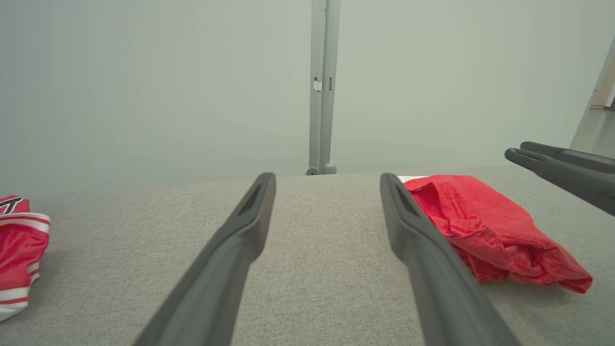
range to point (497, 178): 49 cm.
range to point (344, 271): 27 cm.
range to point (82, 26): 56 cm.
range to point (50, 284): 26 cm.
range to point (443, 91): 77 cm.
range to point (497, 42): 72 cm.
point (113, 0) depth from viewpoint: 55 cm.
